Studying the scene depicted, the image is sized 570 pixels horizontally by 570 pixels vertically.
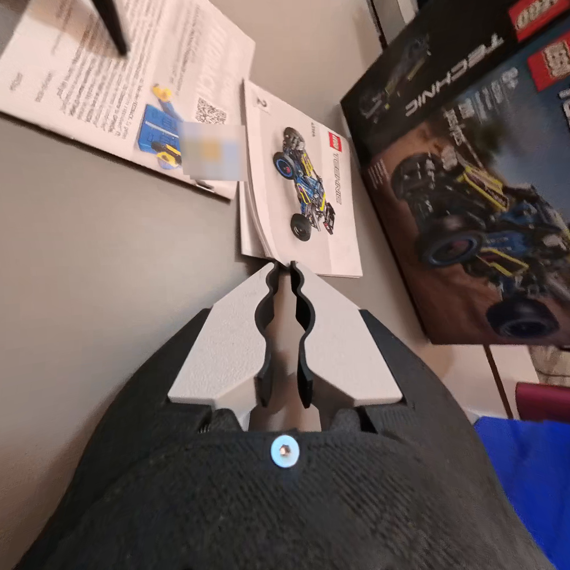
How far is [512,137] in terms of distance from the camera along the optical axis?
6.12 inches

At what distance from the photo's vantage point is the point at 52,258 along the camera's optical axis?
0.321ft

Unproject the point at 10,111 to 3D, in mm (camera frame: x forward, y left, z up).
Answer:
(98, 113, 71)

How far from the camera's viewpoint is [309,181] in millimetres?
191

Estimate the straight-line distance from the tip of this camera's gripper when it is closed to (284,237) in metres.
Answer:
0.023

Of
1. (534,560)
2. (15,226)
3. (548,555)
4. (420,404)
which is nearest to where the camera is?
(534,560)

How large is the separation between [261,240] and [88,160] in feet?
0.299

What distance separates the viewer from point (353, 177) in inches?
8.95

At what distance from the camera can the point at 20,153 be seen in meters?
0.098

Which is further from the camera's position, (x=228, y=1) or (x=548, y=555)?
(x=228, y=1)

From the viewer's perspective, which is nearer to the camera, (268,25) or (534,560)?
(534,560)

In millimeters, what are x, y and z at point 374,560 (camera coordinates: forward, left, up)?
(37, -14, -43)

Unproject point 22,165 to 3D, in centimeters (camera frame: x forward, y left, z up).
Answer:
(9.8, 10.7, 4.9)

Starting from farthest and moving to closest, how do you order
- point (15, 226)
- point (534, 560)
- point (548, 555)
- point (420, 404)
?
point (548, 555), point (15, 226), point (420, 404), point (534, 560)

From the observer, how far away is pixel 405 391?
6.5 centimetres

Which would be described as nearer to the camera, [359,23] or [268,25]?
[268,25]

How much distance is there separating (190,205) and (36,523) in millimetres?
141

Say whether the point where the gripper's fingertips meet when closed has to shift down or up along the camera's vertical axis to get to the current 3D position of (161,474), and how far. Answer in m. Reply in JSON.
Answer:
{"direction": "down", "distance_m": 0.051}

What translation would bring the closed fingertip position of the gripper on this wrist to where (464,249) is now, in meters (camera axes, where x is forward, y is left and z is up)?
(0.035, -0.141, 0.013)

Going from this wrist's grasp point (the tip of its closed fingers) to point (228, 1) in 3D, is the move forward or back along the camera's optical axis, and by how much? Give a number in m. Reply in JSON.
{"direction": "forward", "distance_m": 0.025}

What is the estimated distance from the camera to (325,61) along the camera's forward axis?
0.234m

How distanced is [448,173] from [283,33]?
0.184 metres

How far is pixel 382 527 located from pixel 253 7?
307 millimetres

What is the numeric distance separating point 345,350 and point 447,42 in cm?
23.0

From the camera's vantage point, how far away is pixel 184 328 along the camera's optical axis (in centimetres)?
8.5

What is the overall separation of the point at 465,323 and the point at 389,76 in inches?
8.41

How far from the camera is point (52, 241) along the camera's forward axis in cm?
9.9
